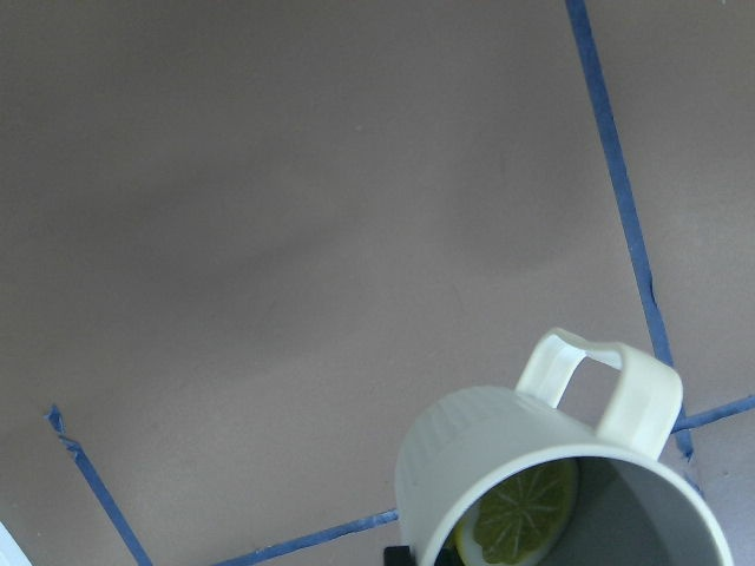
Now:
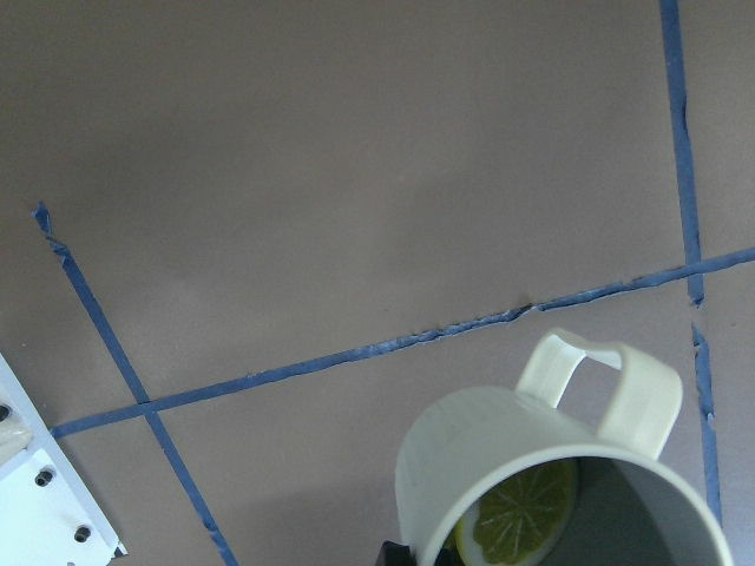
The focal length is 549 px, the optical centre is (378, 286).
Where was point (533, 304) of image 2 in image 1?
hidden
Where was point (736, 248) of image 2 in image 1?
[718, 404]
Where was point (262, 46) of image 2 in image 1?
[255, 260]
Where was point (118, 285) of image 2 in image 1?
[128, 475]
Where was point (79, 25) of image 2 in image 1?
[87, 253]
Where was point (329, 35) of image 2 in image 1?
[316, 247]
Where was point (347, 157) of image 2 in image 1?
[339, 348]
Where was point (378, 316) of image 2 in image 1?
[379, 488]
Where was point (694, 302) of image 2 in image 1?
[684, 455]
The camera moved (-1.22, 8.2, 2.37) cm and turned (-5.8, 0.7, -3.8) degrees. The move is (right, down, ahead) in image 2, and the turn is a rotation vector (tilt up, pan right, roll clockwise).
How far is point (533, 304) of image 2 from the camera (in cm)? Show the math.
Match in image 1: hidden, so can't triangulate
Depth by eye ≈ 37.3 cm
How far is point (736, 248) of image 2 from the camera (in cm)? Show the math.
Match in image 1: (718, 404)
Lens distortion: small
With the camera's turn undone = (718, 404) rotated by (5.8, -0.7, 3.8) degrees = (696, 368)
Disparity in y = 368 - 248 = 120 px
Pixels from centre = 368 - 286 = 82 px
Depth = (focal length * move down - pixels from centre * move ahead) / disparity = (549 * 8.2 - 82 * 2.37) / 120 = (4501.8 - 194.34) / 120 = 4307.46 / 120 = 35.9 cm
